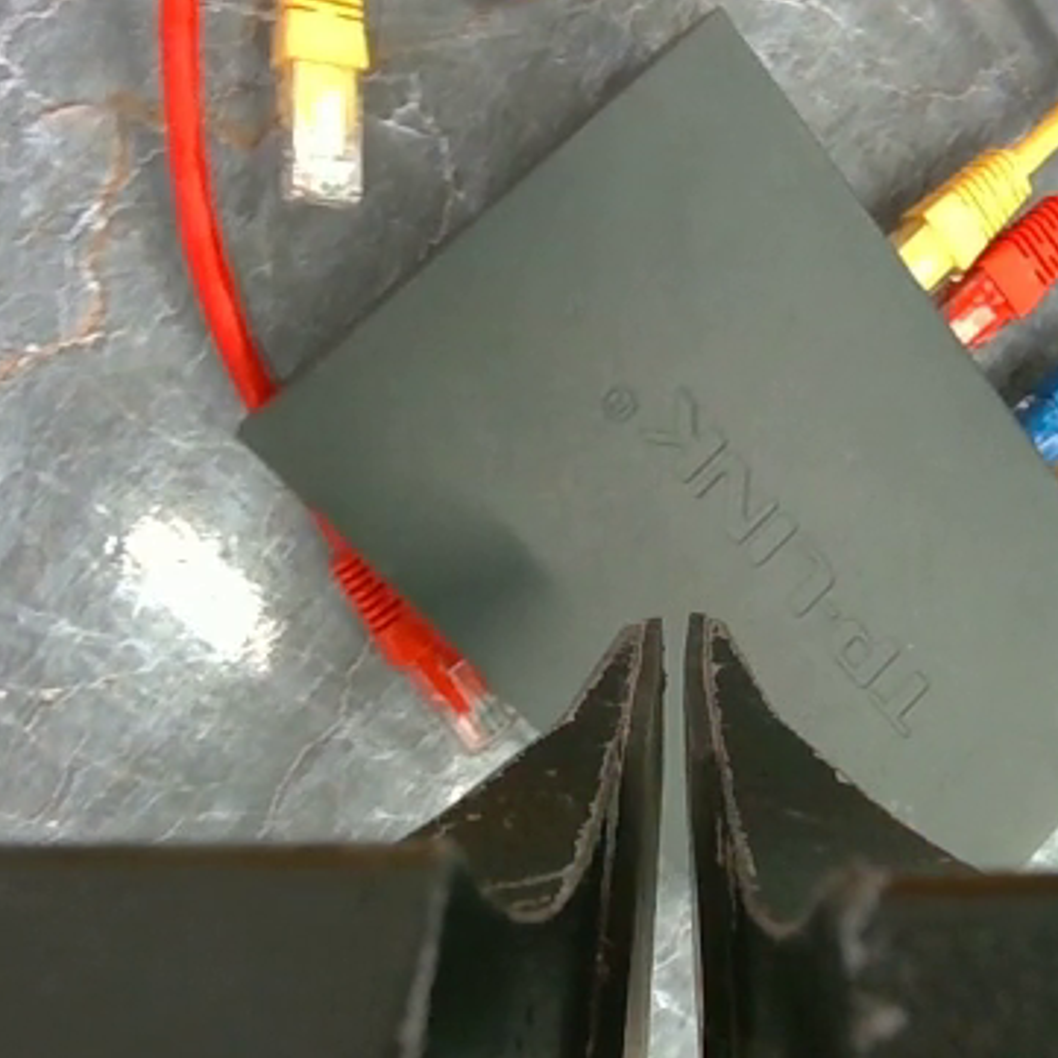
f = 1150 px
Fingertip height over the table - 72 millimeters
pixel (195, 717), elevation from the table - 0 millimeters
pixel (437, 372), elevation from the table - 31 millimeters
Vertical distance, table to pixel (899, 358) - 26 millimeters
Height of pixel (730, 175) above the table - 26 millimeters
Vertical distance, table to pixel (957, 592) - 26 millimeters
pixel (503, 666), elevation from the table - 32 millimeters
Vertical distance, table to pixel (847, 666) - 26 millimeters
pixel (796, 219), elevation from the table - 26 millimeters
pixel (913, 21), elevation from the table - 0 millimeters
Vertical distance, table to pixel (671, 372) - 26 millimeters
